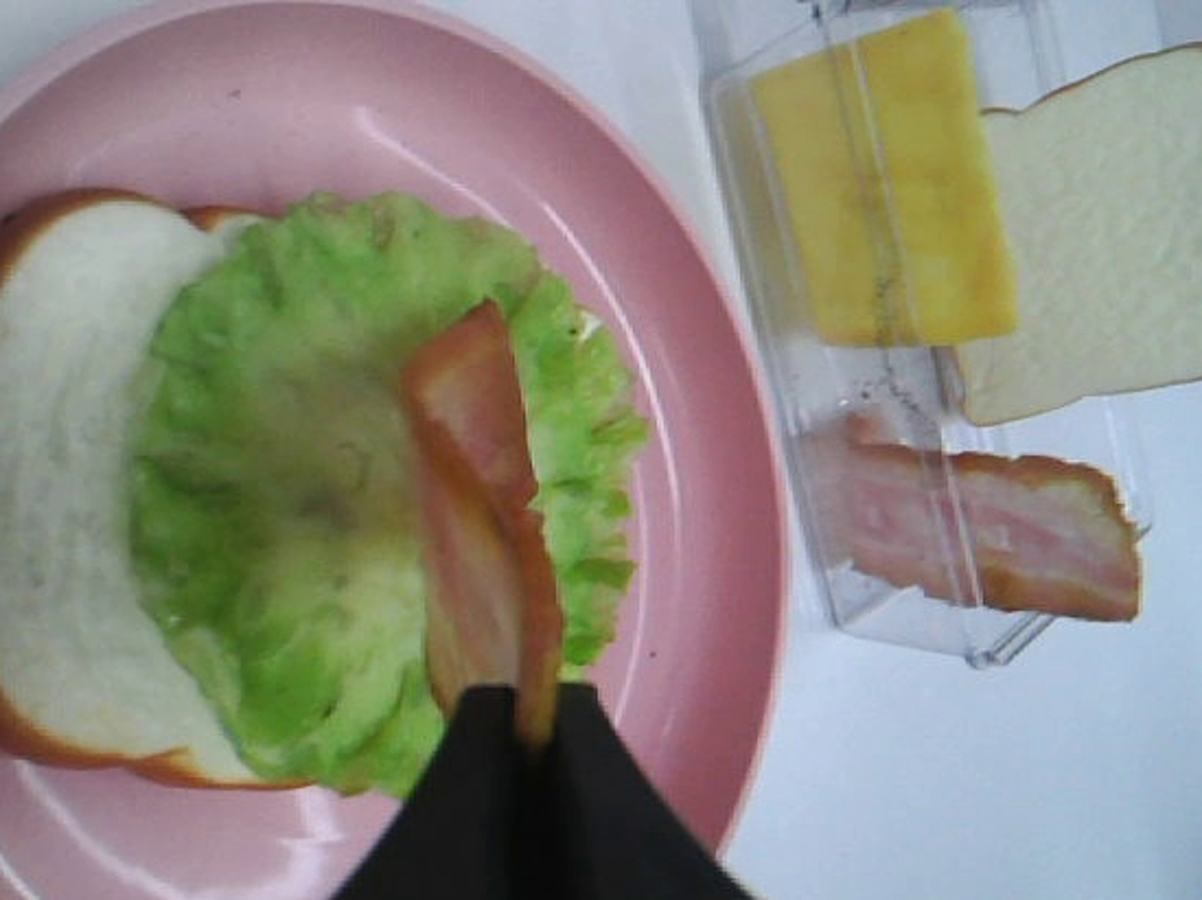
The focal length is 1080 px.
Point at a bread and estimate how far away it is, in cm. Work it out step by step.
Position in the image: (1106, 169)
Edge pixels: (1088, 79), (1088, 395)
Size in the image = 395 - 79 = 316 px
Actual size ≈ 10.0 cm
Distance from the camera = focal length * actual size / size in the image = 1080 * 10.0 / 316 = 34.2 cm
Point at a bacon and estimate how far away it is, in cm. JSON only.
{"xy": [1049, 535], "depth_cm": 27.3}
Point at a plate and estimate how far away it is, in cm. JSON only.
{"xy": [95, 898], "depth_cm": 18.5}
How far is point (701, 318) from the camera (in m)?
0.263
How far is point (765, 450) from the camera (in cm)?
26.8
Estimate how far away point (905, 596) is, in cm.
31.7
